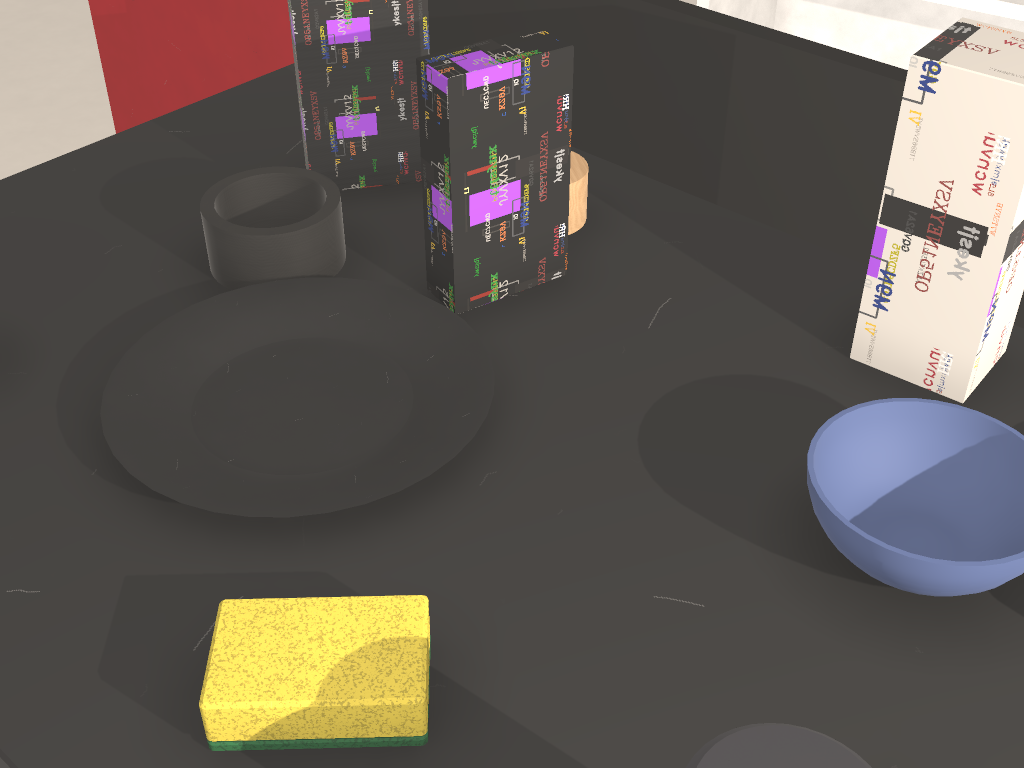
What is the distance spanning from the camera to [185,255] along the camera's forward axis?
903 mm

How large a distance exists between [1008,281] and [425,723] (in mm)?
426

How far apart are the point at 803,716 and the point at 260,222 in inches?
21.00

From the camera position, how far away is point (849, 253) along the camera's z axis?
955mm

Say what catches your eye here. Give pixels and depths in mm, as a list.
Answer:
- bowl (921, 494): 695 mm
- box (950, 216): 713 mm

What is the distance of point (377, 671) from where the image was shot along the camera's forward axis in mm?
566

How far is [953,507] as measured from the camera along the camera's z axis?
0.688 m

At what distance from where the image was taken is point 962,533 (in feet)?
2.213

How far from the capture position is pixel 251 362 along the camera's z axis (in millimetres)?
795

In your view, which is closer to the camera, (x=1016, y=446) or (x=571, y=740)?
(x=571, y=740)

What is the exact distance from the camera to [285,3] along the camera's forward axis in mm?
1529

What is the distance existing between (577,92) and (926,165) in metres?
0.420

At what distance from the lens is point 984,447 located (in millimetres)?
683

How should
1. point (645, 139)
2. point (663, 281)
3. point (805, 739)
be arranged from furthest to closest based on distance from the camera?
point (645, 139) → point (663, 281) → point (805, 739)

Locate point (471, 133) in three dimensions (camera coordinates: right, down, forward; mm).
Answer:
(-25, -152, 771)

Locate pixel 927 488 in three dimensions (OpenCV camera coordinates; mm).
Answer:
(228, 57, 695)

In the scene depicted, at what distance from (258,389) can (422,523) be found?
15.5cm

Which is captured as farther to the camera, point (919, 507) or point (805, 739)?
point (919, 507)
